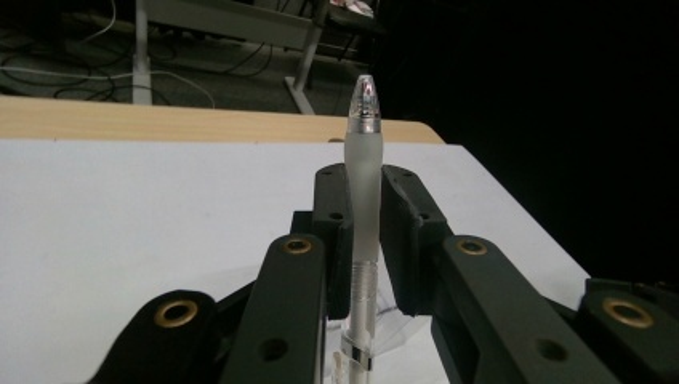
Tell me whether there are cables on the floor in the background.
Yes, there are.
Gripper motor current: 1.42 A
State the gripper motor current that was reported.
1.42 A
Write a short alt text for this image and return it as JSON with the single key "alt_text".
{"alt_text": "A black robotic gripper holding a clear and white pen upright over a white surface"}
Depth to the point at column 420, row 116, please. Tell me briefly.
52.1 inches from the camera.
depth of the upright pen at column 364, row 216
Tell me briefly.
I'd estimate 4.1 inches.
Tell me the distance between the camera and the point at column 141, row 103. Tell me briefly.
52.2 inches.
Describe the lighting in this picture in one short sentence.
The lighting is dim and uneven, with the right side of the background almost completely black.
